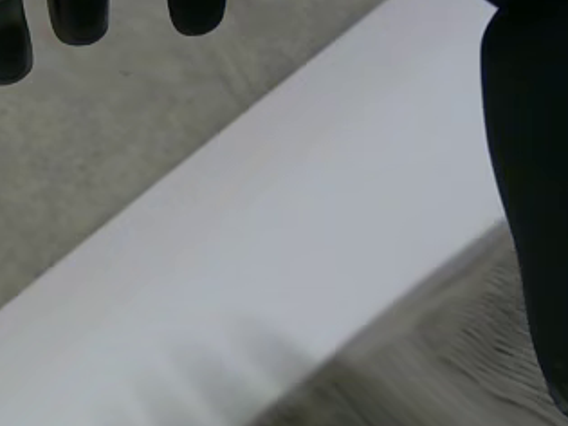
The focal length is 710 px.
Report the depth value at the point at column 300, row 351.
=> 12.2 in
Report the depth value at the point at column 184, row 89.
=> 24.5 in
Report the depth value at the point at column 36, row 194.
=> 22.8 in
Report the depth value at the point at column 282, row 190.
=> 18.3 in
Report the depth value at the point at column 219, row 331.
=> 14.2 in
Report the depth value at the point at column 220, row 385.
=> 12.6 in
